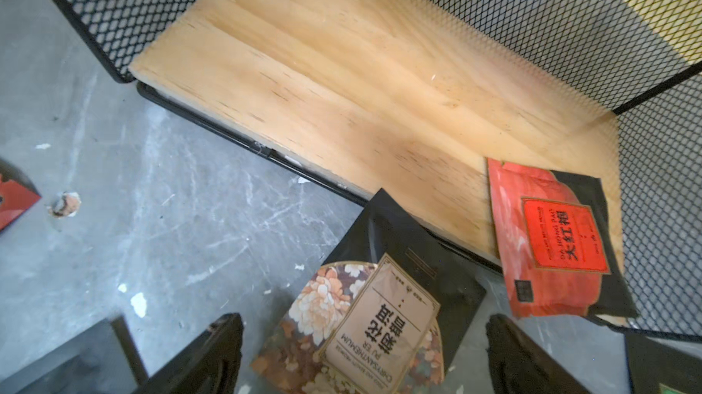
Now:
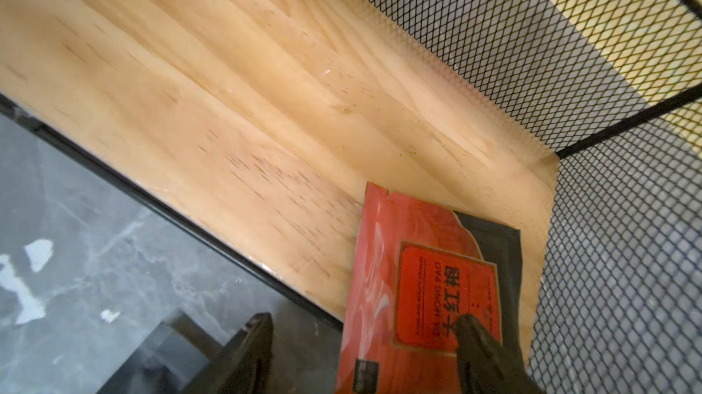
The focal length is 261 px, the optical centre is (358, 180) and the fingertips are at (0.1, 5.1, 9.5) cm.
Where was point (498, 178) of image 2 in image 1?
[573, 139]
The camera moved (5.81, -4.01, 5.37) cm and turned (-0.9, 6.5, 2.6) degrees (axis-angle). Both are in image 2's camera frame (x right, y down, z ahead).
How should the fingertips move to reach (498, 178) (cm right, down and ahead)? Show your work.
Match in image 1: (573, 139)
Lens distortion: small
Without the rotation = (573, 139) rotated by (0.9, -6.5, -2.6) degrees = (526, 130)
Parallax in y = 130 - 178 = -48 px
Pixels from centre = 130 - 180 = -50 px
Depth = (focal length * move down - pixels from centre * move ahead) / parallax = (261 * (-4.01) - (-50) * 5.37) / (-48) = (-1046.61 - (-268.5)) / (-48) = -778.11 / (-48) = 16.2 cm
Right of the camera = (x - centre x) * depth / focal length = (498 - 358) * 16.2 / 261 = 8.7 cm
Down from the camera = (y - centre y) * depth / focal length = (178 - 180) * 16.2 / 261 = -0.1 cm
From the fingertips = (right, down, depth) - fingertips = (8.7, -0.1, 16.2) - (0.1, 5.1, 9.5) = (8.6, -5.2, 6.7) cm
Would closing now pinch that exact spot? no
